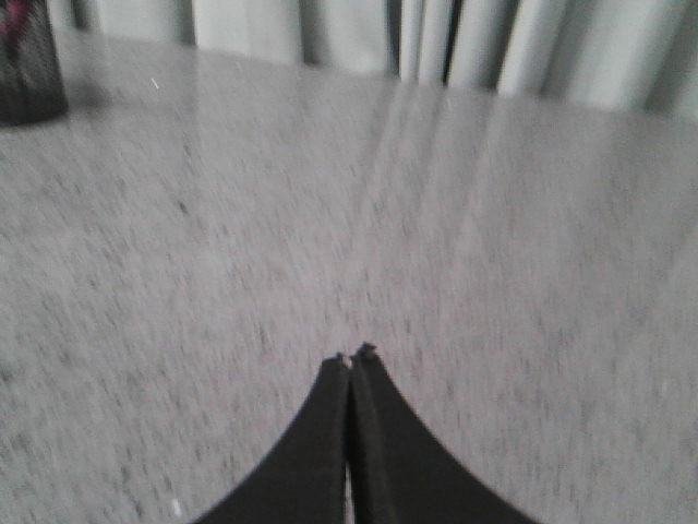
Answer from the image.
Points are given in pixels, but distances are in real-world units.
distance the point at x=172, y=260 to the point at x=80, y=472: 0.12 metres.
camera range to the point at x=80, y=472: 0.18 metres.
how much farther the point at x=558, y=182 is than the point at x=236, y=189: 0.06 metres.
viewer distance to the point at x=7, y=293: 0.25 metres.
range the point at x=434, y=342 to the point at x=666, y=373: 0.11 metres.
